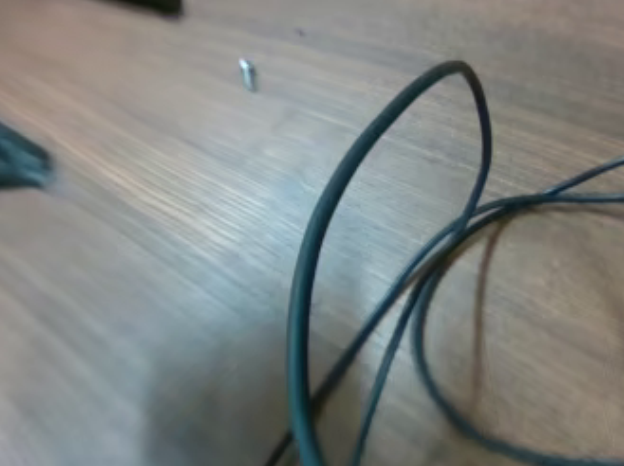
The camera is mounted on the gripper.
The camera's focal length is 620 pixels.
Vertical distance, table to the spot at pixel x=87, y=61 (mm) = 0
